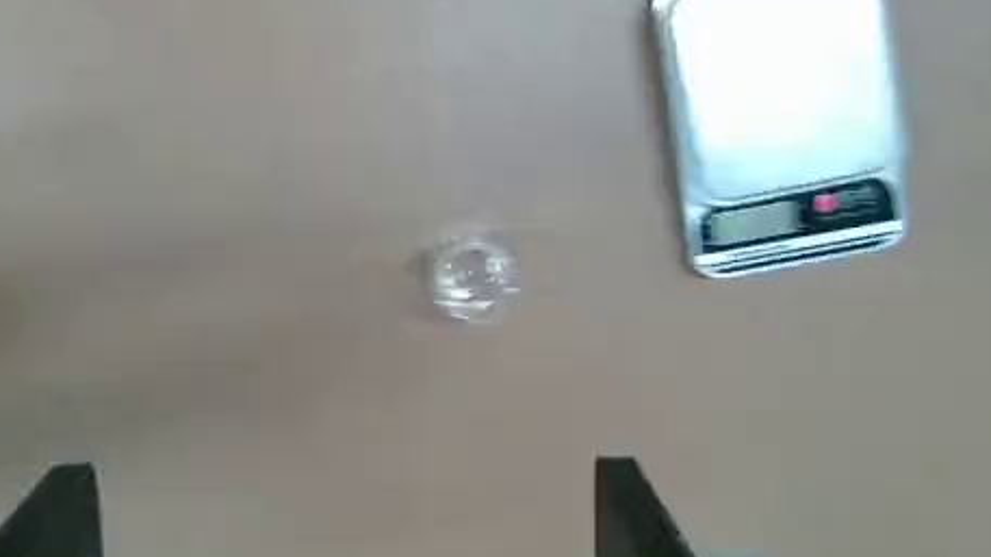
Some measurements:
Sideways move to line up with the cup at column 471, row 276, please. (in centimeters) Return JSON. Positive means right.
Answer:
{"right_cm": 5.5}
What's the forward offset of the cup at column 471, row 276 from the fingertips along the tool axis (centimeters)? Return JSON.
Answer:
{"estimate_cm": 42.4}
